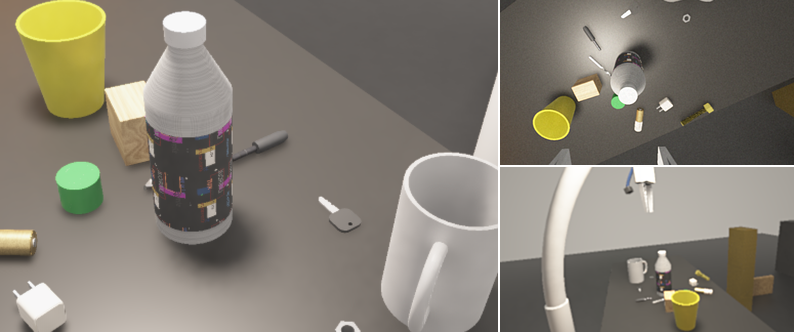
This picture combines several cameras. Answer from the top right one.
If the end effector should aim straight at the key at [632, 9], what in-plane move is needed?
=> Correction is 2.2 cm to the right and 11.0 cm up.
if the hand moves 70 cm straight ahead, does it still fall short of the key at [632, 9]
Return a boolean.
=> False
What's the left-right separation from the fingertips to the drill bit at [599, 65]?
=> My estimate is 6.4 cm to the left.
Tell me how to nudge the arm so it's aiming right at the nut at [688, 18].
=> Translate 15.3 cm to the right and 9.2 cm up.
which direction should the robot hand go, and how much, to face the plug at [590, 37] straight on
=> You'd go 7.9 cm to the left and 4.9 cm up.
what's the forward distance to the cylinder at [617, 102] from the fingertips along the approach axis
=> Around 34.1 cm to go.
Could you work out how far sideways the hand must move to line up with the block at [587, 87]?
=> Around 8.9 cm to the left.
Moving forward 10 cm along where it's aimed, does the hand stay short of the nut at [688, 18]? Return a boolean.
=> True
